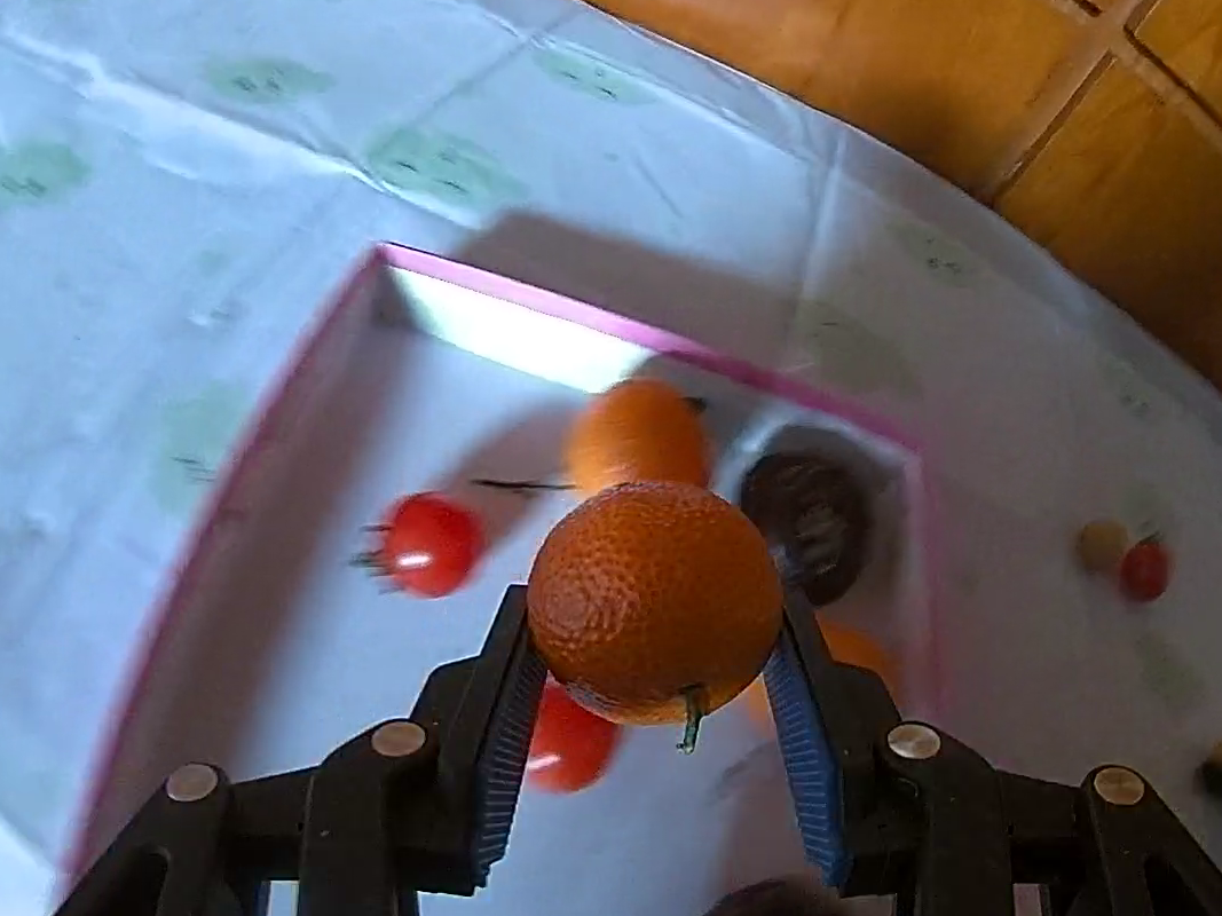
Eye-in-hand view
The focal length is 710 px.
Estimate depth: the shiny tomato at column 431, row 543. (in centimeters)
15.5 cm.
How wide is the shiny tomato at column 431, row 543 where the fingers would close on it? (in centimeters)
2.3 cm.
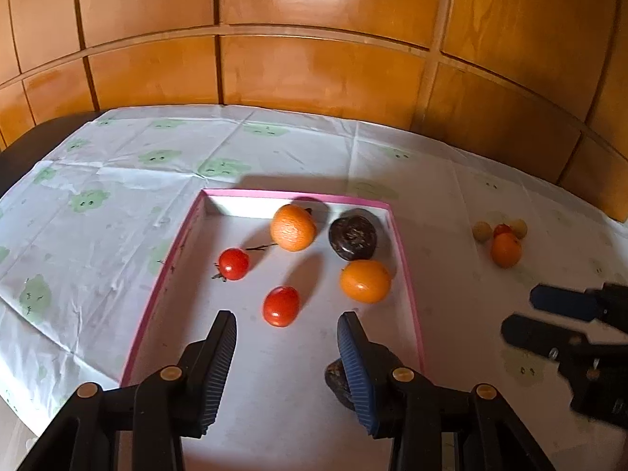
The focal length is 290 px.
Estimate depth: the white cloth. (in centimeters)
21.7 cm.
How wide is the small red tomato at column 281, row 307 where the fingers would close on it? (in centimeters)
2.6 cm.
